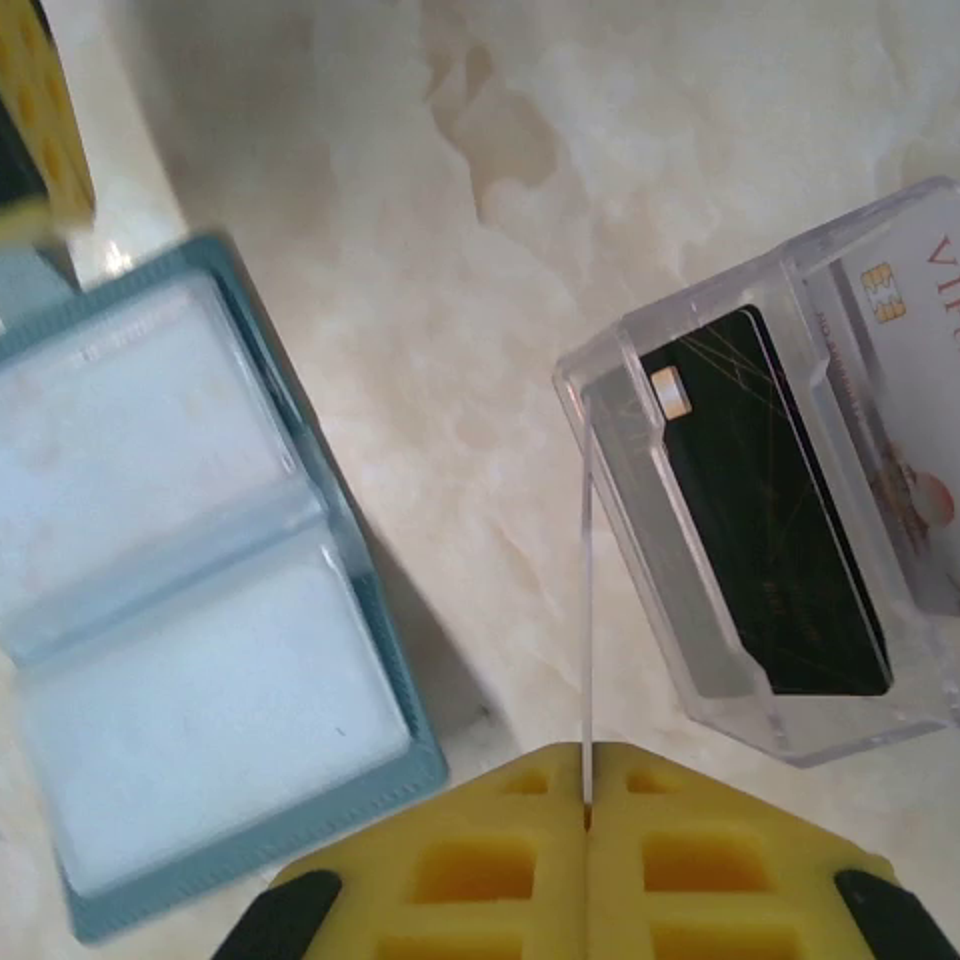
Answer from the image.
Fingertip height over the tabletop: 119 mm
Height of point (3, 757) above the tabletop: 0 mm
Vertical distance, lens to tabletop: 210 mm
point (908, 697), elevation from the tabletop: 49 mm
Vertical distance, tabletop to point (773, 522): 40 mm
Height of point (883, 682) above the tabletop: 50 mm
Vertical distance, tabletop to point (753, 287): 49 mm
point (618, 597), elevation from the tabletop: 0 mm
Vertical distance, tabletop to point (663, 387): 27 mm
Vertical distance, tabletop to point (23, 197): 73 mm
